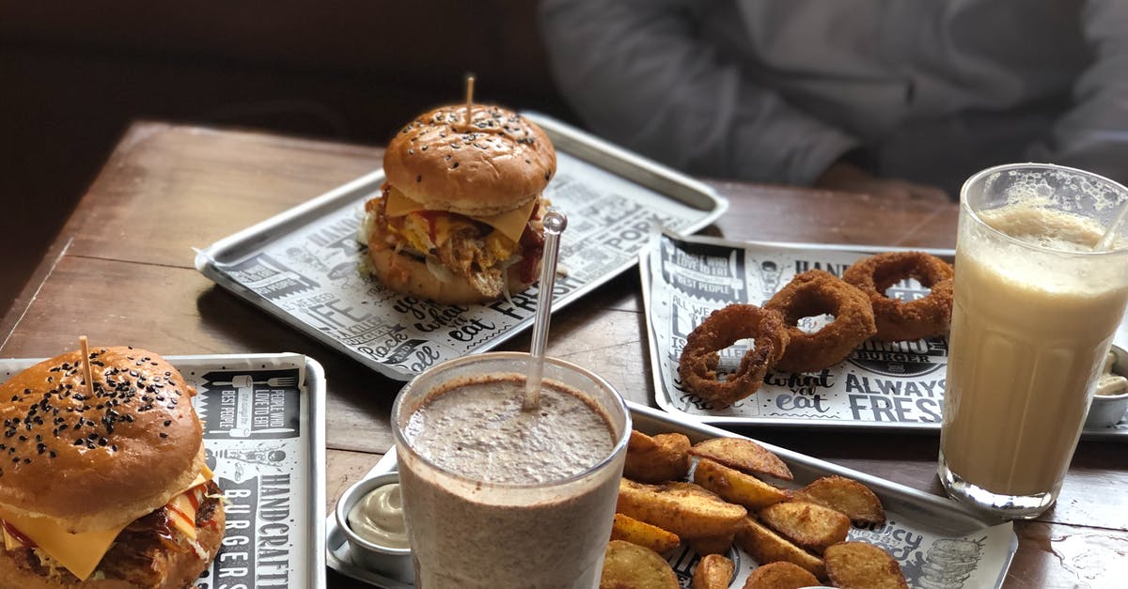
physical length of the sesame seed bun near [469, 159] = 103 millimeters
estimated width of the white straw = 6 millimeters
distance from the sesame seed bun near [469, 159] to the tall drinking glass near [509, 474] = 343 millimeters
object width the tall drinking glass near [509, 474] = 94 millimeters
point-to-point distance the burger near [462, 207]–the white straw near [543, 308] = 283 millimeters
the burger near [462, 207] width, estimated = 107 millimeters
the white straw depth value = 720 millimeters
